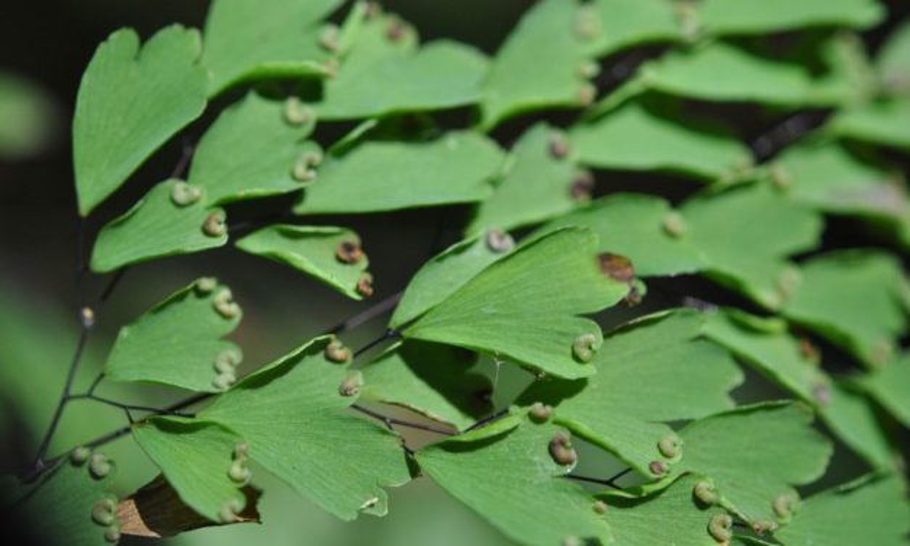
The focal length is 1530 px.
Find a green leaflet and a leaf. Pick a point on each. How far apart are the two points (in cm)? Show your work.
Green leaflet: pixel (756, 74), depth ≈ 11.9 cm
Leaf: pixel (530, 307), depth ≈ 9.3 cm
Offset in the image plane ≈ 2.6 cm
Depth offset = 11.9 - 9.3 = 2.6 cm
Total distance = √(offset in the image plane² + depth offset²) = √(2.6² + 2.6²) = 3.7 cm
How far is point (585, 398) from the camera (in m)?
0.094
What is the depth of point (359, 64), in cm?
10.4
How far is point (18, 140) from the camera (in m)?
0.154
